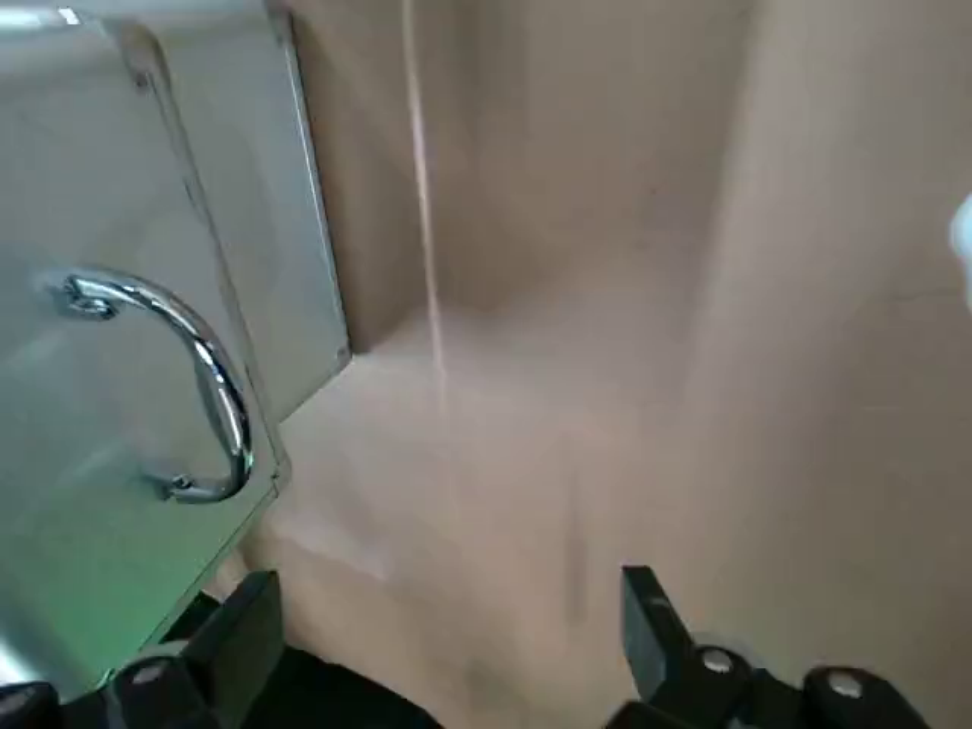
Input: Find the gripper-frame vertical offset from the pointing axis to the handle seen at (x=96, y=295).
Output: Up 7.4 cm
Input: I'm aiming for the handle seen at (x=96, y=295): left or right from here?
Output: Left
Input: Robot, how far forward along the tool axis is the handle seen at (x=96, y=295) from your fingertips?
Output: Approximately 6.7 cm
